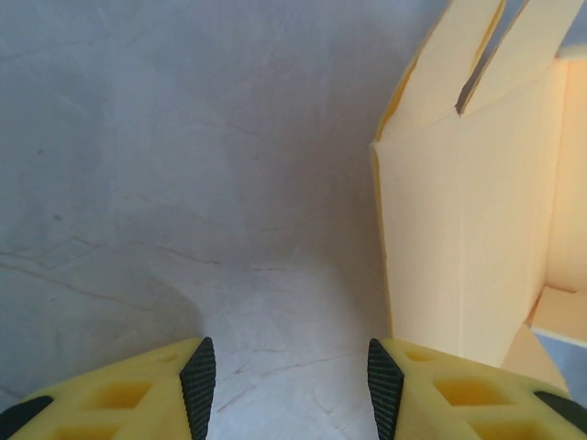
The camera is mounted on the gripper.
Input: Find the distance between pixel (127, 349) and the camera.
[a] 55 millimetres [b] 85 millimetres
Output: b
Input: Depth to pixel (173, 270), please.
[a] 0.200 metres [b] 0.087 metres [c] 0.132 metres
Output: b
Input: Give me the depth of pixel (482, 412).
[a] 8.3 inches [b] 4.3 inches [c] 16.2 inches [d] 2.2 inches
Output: d
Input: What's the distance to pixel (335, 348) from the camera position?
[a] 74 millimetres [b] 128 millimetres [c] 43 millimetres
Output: b
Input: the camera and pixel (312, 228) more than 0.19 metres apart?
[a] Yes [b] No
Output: b
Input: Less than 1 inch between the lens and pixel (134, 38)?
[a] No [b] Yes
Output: a
